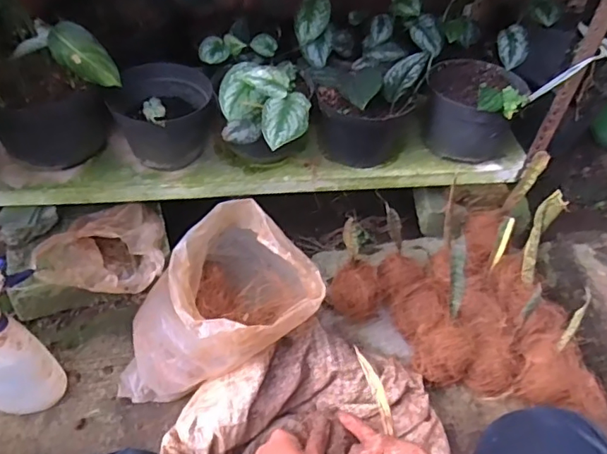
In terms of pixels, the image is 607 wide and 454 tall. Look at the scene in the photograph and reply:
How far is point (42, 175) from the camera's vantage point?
0.908 m

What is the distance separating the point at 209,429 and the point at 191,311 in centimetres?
16.7

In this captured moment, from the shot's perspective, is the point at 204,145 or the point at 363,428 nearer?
the point at 363,428

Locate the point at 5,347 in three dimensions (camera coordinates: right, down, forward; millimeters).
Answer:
(-387, 157, 690)

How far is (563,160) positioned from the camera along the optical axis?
1.269 metres

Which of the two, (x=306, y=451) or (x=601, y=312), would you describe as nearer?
(x=306, y=451)

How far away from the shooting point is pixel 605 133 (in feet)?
4.367

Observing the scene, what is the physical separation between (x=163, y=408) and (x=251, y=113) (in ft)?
1.524

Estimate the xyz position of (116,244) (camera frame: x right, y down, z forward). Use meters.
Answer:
(-0.314, 0.030, 0.894)

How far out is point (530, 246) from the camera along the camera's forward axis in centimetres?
86.1

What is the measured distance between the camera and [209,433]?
69.5cm

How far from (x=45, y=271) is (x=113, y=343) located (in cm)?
16.3

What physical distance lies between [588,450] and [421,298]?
13.69 inches

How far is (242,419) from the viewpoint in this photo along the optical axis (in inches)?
27.79

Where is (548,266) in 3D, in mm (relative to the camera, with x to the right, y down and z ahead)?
(527, 84, 1144)

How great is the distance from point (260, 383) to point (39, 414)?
358 millimetres

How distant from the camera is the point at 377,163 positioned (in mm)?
1015

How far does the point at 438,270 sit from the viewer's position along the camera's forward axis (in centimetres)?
91.1

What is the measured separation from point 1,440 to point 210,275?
0.384m

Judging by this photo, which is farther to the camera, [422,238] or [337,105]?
[422,238]

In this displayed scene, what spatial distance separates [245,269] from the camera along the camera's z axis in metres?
0.830

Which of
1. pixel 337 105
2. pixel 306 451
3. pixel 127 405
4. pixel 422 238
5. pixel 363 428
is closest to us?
pixel 306 451

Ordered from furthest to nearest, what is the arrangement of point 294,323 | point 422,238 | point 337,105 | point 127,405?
point 422,238, point 337,105, point 127,405, point 294,323
